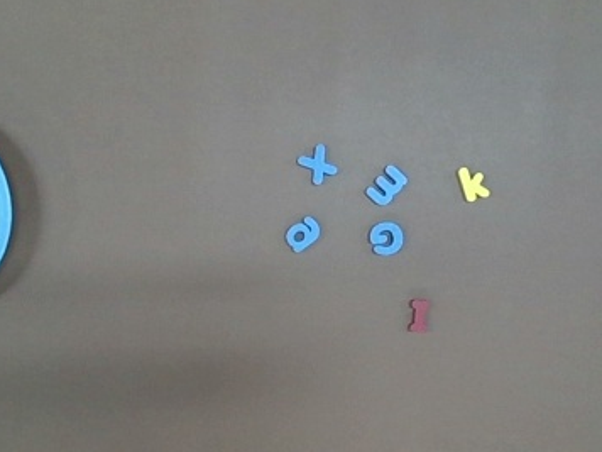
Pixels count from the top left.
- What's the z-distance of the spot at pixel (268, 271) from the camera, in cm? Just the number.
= 63.5
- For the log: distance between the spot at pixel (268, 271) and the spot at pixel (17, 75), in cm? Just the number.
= 30.0
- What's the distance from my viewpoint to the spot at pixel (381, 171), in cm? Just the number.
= 63.0
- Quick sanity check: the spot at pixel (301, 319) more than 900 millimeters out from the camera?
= No
